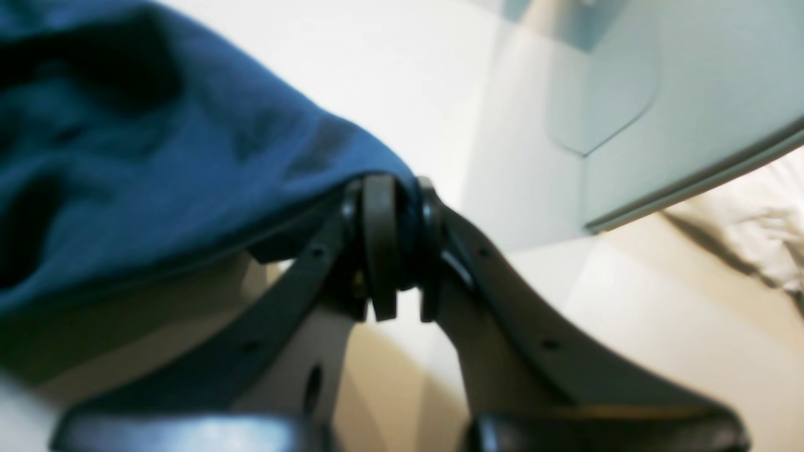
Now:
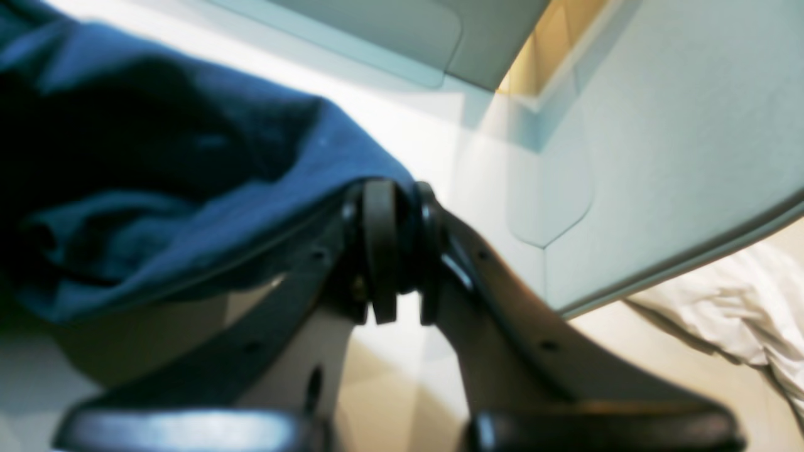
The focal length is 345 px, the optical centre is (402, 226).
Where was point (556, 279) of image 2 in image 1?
[595, 189]
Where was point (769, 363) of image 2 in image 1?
[801, 289]
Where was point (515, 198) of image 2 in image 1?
[557, 102]
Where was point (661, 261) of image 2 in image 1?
[734, 152]
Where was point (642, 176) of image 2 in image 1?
[720, 61]
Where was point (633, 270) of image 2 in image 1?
[696, 166]
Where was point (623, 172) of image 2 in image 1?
[695, 59]
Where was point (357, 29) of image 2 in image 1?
out of view
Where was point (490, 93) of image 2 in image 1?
out of view
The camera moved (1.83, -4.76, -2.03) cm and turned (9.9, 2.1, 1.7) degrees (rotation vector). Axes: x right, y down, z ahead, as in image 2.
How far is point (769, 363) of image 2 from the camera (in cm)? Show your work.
In image 1: (801, 289)
Lens distortion: too large to triangulate
Depth by eye ≈ 50.1 cm
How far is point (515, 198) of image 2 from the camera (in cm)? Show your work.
In image 1: (557, 102)
Lens distortion: small
With the camera's turn undone = (557, 102) rotated by (-9.9, -2.1, -1.7) degrees = (533, 163)
Shift in y = 163 − 198 = -35 px
Pixels from centre = 163 − 226 = -63 px
Depth = (focal length × move down − pixels from centre × move ahead) / shift = (345 × (-4.76) − (-63) × (-2.03)) / (-35) = (-1642.2 − 127.89) / (-35) = -1770.09 / (-35) = 50.6 cm
